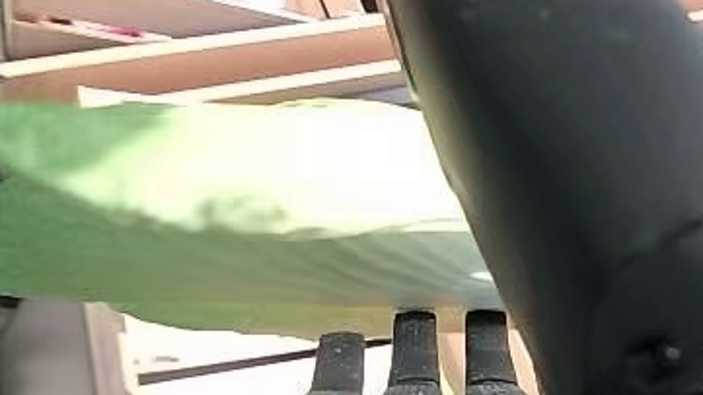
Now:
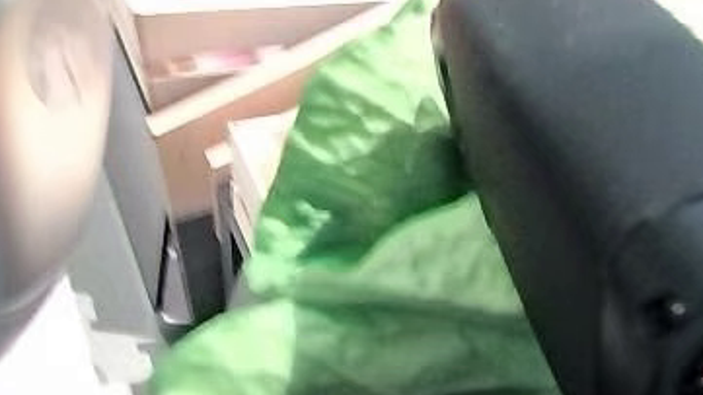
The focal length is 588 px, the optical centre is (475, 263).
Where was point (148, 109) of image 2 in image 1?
[7, 54]
